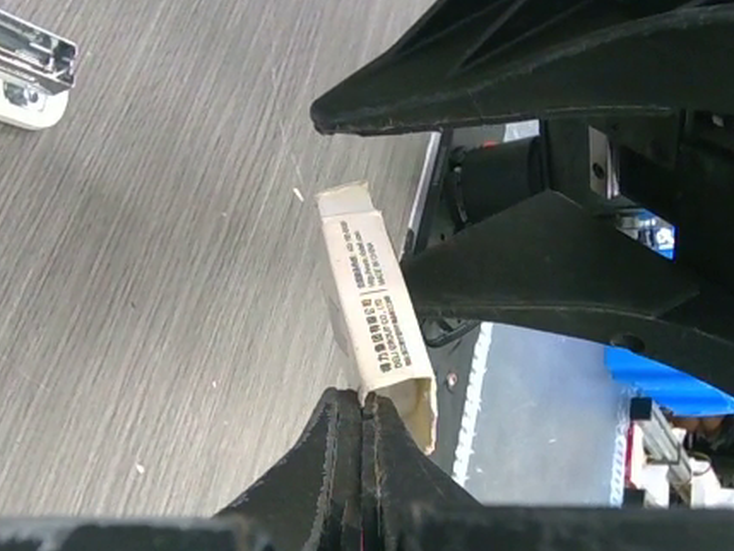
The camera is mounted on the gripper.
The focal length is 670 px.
The camera depth at the surface at (x=248, y=452) is 0.304 metres.
The straight-line distance between the surface at (x=360, y=153) and the surface at (x=538, y=314) is 0.224 metres.
In camera coordinates, the surface at (x=360, y=153) has a depth of 0.399 metres.
The distance between the lens and the surface at (x=538, y=314) is 0.198 metres.
Looking through the camera, the surface at (x=219, y=368) is about 0.295 metres away.
Comparing the surface at (x=170, y=86) with the surface at (x=479, y=469), the object at greater depth is the surface at (x=479, y=469).
The surface at (x=355, y=214) is at a depth of 0.166 metres.
